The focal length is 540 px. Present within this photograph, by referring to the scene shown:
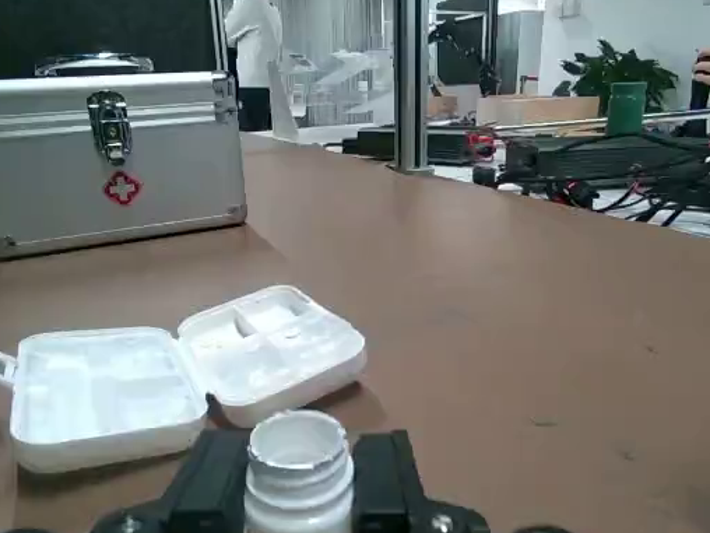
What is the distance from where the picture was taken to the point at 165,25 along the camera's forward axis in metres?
1.71

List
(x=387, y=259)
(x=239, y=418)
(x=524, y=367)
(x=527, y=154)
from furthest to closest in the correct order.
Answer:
(x=527, y=154), (x=387, y=259), (x=524, y=367), (x=239, y=418)

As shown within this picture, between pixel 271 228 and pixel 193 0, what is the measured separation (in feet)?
4.82

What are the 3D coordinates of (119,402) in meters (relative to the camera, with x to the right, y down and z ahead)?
(-0.104, 0.060, 0.232)

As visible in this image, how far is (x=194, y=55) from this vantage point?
1.77 m

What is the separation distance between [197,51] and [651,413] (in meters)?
1.83

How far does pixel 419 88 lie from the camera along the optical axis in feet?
2.75

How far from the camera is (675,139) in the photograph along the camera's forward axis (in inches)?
30.26

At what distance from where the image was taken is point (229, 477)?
118mm

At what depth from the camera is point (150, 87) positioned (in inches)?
20.04

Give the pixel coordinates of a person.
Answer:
(259, 38)

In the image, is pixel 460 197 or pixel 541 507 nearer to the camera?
pixel 541 507

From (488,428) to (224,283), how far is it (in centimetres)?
25.5

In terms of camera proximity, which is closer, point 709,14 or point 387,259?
point 387,259

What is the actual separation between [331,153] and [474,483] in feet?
3.32

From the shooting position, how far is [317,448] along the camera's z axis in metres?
0.13

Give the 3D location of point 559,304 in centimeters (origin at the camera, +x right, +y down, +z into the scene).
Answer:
(13.6, 2.5, 36.1)

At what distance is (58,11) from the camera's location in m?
1.57
